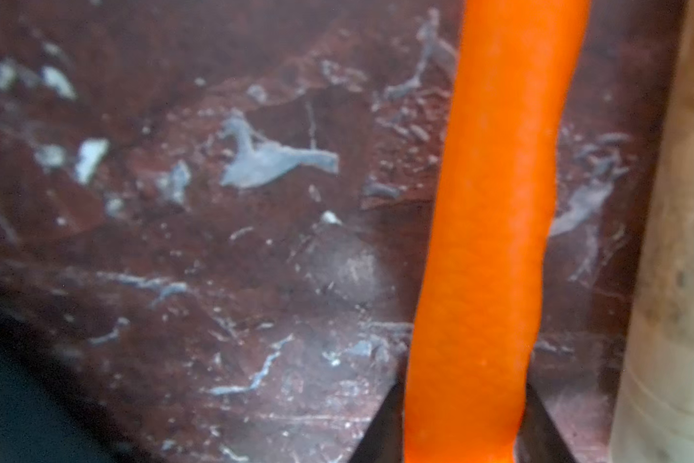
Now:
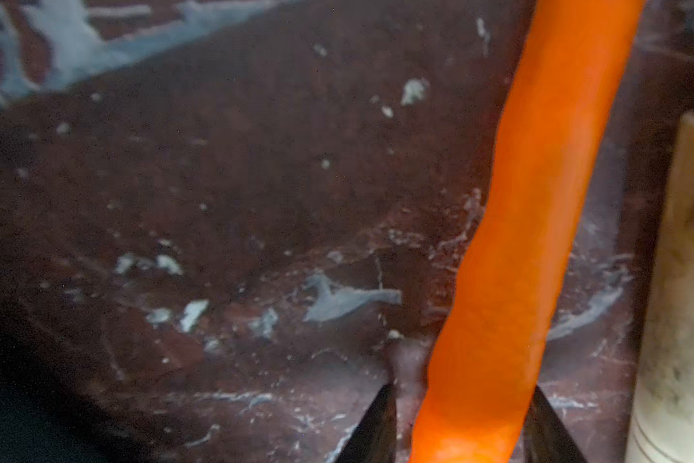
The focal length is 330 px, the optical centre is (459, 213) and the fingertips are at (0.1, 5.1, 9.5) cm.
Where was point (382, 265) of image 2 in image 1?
[314, 113]
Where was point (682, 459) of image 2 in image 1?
[680, 403]
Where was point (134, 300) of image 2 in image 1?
[20, 130]
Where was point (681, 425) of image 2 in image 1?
[682, 354]
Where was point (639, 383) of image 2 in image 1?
[633, 310]
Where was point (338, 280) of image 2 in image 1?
[262, 130]
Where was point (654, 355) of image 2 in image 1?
[653, 262]
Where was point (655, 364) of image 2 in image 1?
[654, 274]
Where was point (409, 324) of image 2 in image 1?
[348, 206]
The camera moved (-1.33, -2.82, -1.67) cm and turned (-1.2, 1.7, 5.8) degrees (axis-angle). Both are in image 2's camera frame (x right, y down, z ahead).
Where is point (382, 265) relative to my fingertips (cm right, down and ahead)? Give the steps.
Match in image 1: (314, 113)
Lens distortion: small
Corrected for the turn = (314, 113) rotated by (1.2, -1.7, -5.8) degrees = (291, 120)
Parallax in y = 120 - 265 = -145 px
Pixels from centre = 120 - 213 = -93 px
Depth = (focal length * move down - pixels from centre * move ahead) / parallax = (330 * (-2.82) - (-93) * (-1.67)) / (-145) = (-930.6 - 155.31) / (-145) = -1085.91 / (-145) = 7.5 cm
Right of the camera = (x - centre x) * depth / focal length = (382 - 459) * 7.5 / 330 = -1.8 cm
Down from the camera = (y - centre y) * depth / focal length = (265 - 213) * 7.5 / 330 = 1.2 cm
Offset = (right, down, depth) - fingertips = (-1.8, 1.2, 7.5) - (0.1, 5.1, 9.5) = (-1.9, -3.9, -2.0) cm
Between the fingers? no
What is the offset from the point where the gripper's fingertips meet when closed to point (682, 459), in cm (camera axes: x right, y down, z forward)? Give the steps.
Match in image 1: (680, 403)
Lens distortion: small
Corrected for the turn = (680, 403) rotated by (1.2, -1.7, -5.8) degrees = (681, 368)
Parallax in y = 368 - 459 = -91 px
Pixels from centre = 368 - 213 = 155 px
Depth = (focal length * move down - pixels from centre * move ahead) / parallax = (330 * (-2.82) - 155 * (-1.67)) / (-91) = (-930.6 - (-258.85)) / (-91) = -671.75 / (-91) = 7.4 cm
Right of the camera: about 5.0 cm
Down from the camera: about 5.1 cm
Offset = (right, down, depth) - fingertips = (5.0, 5.1, 7.4) - (0.1, 5.1, 9.5) = (4.9, 0.0, -2.1) cm
Between the fingers? maybe
